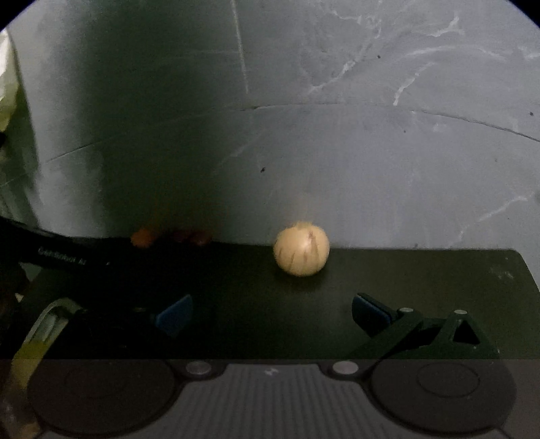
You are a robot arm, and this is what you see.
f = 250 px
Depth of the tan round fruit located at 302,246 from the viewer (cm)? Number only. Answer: 19.6
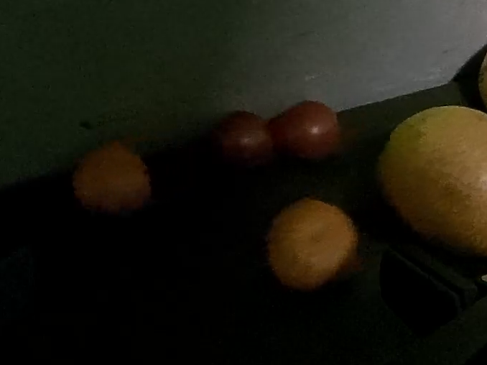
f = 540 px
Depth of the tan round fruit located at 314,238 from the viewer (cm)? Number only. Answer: 15.8
